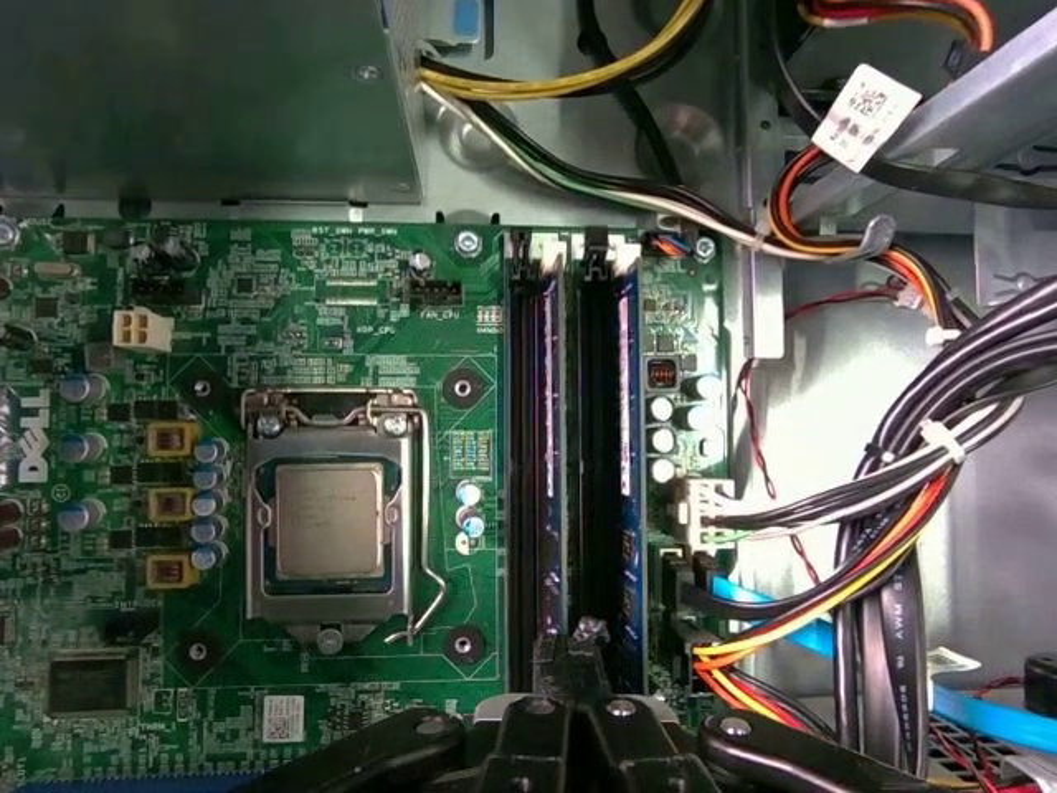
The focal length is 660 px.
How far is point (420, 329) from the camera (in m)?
0.196
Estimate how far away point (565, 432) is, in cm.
19.5
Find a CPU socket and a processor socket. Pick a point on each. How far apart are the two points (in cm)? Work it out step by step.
CPU socket: at (336, 471), depth ≈ 18.6 cm
Processor socket: at (327, 503), depth ≈ 18.6 cm
Gap across the image ≈ 0.9 cm
Depth gap = 18.6 − 18.6 = 0.0 cm
Straight-line distance = √(gap across the image² + depth gap²) = √(0.9² + 0.0²) = 0.9 cm
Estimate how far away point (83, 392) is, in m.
0.180
